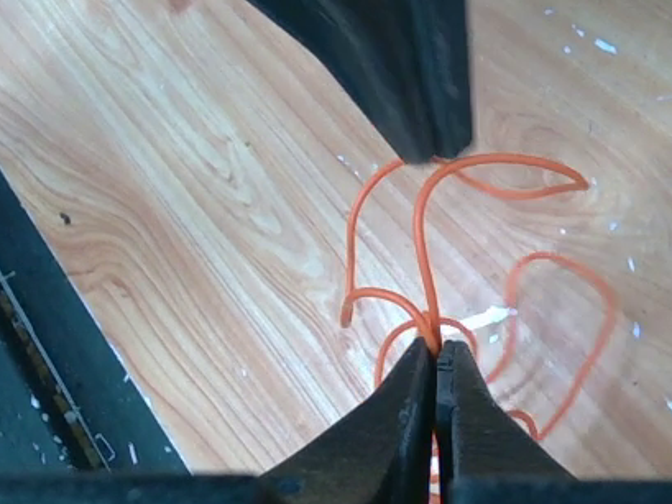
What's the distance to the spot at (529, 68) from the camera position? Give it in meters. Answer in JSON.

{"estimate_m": 0.245}

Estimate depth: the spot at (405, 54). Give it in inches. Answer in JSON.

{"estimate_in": 4.5}

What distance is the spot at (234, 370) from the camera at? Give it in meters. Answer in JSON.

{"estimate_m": 0.269}

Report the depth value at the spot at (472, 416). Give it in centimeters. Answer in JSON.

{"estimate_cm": 9.7}

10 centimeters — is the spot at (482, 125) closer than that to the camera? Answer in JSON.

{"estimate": false}

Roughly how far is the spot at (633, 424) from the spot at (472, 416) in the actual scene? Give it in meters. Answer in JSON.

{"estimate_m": 0.124}

